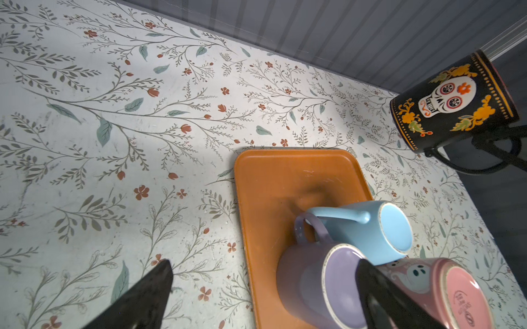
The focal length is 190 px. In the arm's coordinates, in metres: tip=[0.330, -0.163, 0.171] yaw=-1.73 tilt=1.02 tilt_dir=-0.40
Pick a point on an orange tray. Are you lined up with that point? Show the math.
Orange tray: at (286, 181)
Spot straight below the gripper: (215, 273)
Error right in the image ~ 0.102 m
Error up in the image ~ 0.128 m
Image right, in the arm's axes = (cos(yaw), sin(yaw)) = (cos(-1.73), sin(-1.73)) = (-0.159, -0.987)
Image up, in the arm's axes = (-sin(yaw), cos(yaw)) = (0.987, -0.159)
Move = error right * image right + error up * image up = 0.102 * (-0.159, -0.987) + 0.128 * (0.987, -0.159) = (0.110, -0.121) m
Target = tip + move = (0.330, -0.163) + (0.110, -0.121) = (0.440, -0.284) m
Length of the move = sqrt(0.110**2 + (-0.121)**2) = 0.164 m
Lined up (within 0.02 m)? 0.164 >= 0.02, so no
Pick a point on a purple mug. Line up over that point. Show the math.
Purple mug: at (317, 267)
Spot straight below the gripper: (215, 273)
Error right in the image ~ 0.090 m
Error up in the image ~ 0.004 m
Image right, in the arm's axes = (cos(yaw), sin(yaw)) = (cos(-1.73), sin(-1.73)) = (-0.159, -0.987)
Image up, in the arm's axes = (-sin(yaw), cos(yaw)) = (0.987, -0.159)
Move = error right * image right + error up * image up = 0.090 * (-0.159, -0.987) + 0.004 * (0.987, -0.159) = (-0.010, -0.089) m
Target = tip + move = (0.330, -0.163) + (-0.010, -0.089) = (0.320, -0.252) m
Length of the move = sqrt((-0.010)**2 + (-0.089)**2) = 0.090 m
Lined up before moving (within 0.02 m)? 0.090 >= 0.02, so no
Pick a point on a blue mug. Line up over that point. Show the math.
Blue mug: at (370, 225)
Spot straight below the gripper: (215, 273)
Error right in the image ~ 0.159 m
Error up in the image ~ 0.045 m
Image right, in the arm's axes = (cos(yaw), sin(yaw)) = (cos(-1.73), sin(-1.73)) = (-0.159, -0.987)
Image up, in the arm's axes = (-sin(yaw), cos(yaw)) = (0.987, -0.159)
Move = error right * image right + error up * image up = 0.159 * (-0.159, -0.987) + 0.045 * (0.987, -0.159) = (0.019, -0.164) m
Target = tip + move = (0.330, -0.163) + (0.019, -0.164) = (0.349, -0.327) m
Length of the move = sqrt(0.019**2 + (-0.164)**2) = 0.165 m
Lined up before moving (within 0.02 m)? 0.165 >= 0.02, so no
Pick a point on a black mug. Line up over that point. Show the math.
Black mug: at (460, 105)
Spot straight below the gripper: (215, 273)
Error right in the image ~ 0.265 m
Error up in the image ~ 0.177 m
Image right, in the arm's axes = (cos(yaw), sin(yaw)) = (cos(-1.73), sin(-1.73)) = (-0.159, -0.987)
Image up, in the arm's axes = (-sin(yaw), cos(yaw)) = (0.987, -0.159)
Move = error right * image right + error up * image up = 0.265 * (-0.159, -0.987) + 0.177 * (0.987, -0.159) = (0.133, -0.290) m
Target = tip + move = (0.330, -0.163) + (0.133, -0.290) = (0.463, -0.453) m
Length of the move = sqrt(0.133**2 + (-0.290)**2) = 0.319 m
Lined up before moving (within 0.02 m)? 0.319 >= 0.02, so no
